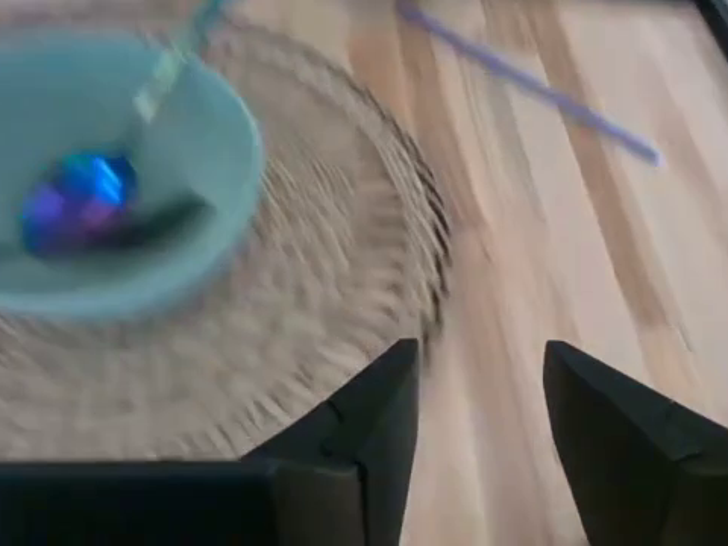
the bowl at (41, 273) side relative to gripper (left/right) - left
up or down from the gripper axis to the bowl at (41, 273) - down
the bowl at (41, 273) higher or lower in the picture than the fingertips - higher
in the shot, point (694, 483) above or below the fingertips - below
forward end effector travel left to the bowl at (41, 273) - 130 mm
